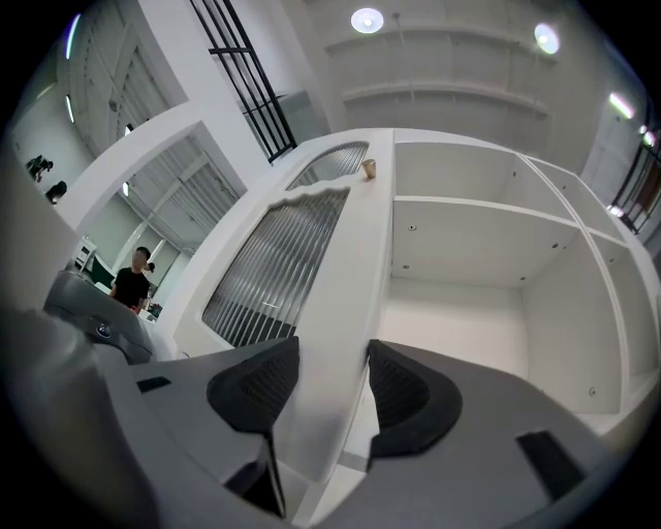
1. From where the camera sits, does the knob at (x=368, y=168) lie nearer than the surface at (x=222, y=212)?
yep
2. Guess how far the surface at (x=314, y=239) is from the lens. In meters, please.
0.170 m
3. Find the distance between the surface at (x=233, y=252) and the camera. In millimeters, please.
196 mm
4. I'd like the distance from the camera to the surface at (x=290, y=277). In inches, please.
6.0 in
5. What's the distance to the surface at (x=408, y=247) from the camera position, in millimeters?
303 mm
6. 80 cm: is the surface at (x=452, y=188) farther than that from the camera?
nope
